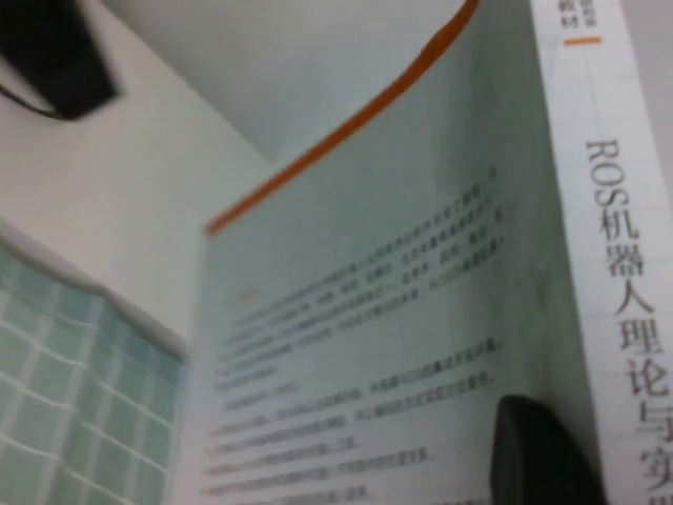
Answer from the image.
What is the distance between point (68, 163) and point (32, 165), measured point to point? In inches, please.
2.0 inches

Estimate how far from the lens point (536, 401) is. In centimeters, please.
10.6 centimeters

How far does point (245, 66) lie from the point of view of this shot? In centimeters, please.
93.1 centimeters

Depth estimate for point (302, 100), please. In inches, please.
38.0 inches

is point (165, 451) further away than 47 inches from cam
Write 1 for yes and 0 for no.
0

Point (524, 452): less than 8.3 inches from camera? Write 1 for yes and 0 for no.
1

